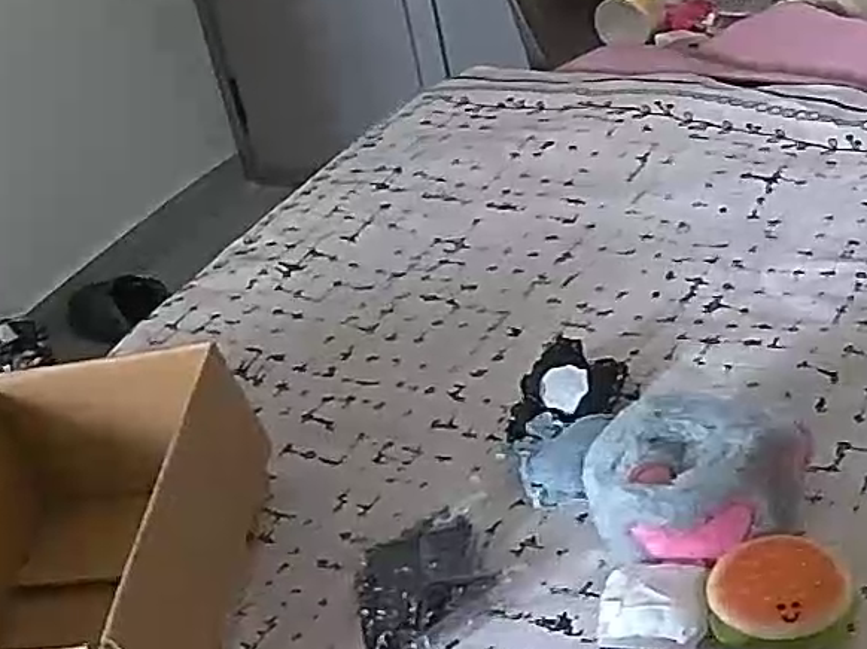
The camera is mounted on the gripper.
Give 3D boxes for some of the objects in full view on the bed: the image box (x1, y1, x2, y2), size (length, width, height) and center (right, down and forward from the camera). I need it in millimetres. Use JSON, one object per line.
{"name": "blue fluffy plush toy", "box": [582, 393, 810, 564], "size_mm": [91, 59, 61], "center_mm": [116, 79, 465]}

